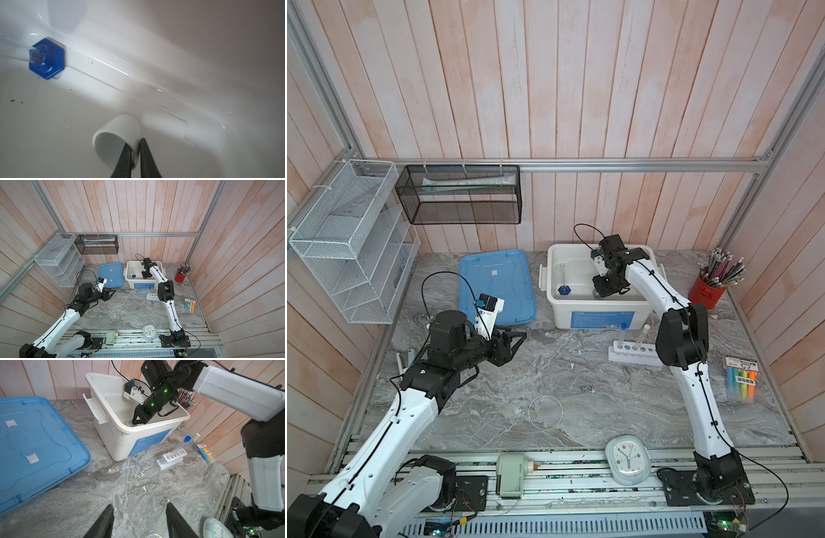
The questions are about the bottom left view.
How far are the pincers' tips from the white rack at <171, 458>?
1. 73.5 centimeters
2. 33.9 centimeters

2

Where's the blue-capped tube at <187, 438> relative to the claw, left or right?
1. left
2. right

2

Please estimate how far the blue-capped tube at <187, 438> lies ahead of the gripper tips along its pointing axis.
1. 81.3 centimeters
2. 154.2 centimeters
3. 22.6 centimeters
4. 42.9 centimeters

3

